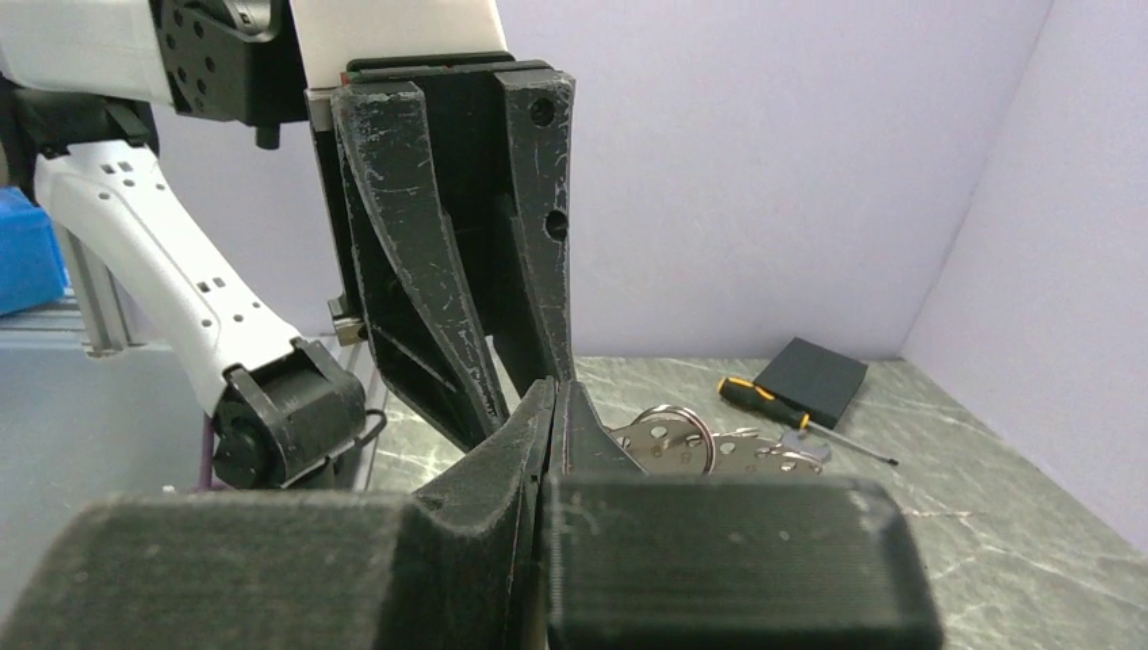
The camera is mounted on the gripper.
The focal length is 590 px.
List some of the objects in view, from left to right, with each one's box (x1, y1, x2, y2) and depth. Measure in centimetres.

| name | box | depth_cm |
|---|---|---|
| screwdriver | [719, 376, 900, 466] | 66.6 |
| black box | [754, 337, 868, 428] | 70.5 |

